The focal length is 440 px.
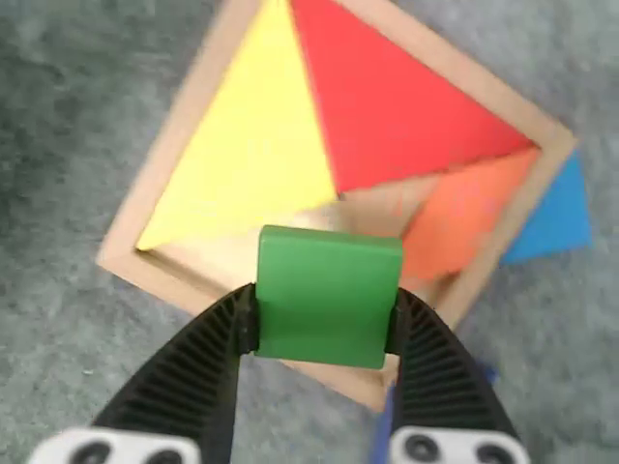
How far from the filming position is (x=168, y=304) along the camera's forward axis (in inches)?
6.32

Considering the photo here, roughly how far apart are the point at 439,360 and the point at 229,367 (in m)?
0.046

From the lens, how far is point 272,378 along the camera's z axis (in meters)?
0.171

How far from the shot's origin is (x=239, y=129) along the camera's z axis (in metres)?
0.144

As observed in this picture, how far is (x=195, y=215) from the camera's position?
5.86 inches

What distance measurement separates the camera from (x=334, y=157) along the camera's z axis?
14.7 cm

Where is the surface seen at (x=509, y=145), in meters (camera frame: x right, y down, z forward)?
(0.070, -0.028, 0.150)

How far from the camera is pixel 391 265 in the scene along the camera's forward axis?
116 mm

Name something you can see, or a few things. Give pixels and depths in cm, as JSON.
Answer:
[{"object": "square wooden tray", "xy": [146, 263], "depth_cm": 15.0}, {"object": "yellow triangle", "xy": [253, 145], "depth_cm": 14.5}, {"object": "red triangle", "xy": [396, 102], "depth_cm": 14.5}]

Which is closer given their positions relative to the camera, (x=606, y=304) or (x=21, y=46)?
(x=21, y=46)

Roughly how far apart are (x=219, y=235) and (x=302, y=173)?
3.6 cm

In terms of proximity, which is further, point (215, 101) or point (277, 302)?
point (215, 101)

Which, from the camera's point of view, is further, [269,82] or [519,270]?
[519,270]

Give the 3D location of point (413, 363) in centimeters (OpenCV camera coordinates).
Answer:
(2.3, 3.0, 9.5)

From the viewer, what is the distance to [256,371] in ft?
0.557

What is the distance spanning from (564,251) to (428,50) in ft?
0.310

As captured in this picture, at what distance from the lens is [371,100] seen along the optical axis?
144 millimetres

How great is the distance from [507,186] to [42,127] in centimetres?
15.8
